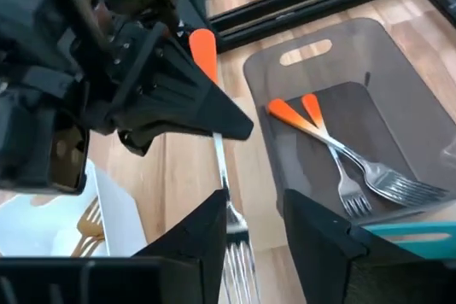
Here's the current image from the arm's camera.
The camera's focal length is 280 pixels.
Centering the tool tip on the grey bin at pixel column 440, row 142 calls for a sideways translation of 8 inches to the right.
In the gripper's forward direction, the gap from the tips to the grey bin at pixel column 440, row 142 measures 6 inches.
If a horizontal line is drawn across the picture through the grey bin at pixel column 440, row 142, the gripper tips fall below it.
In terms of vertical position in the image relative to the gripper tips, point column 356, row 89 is further up.
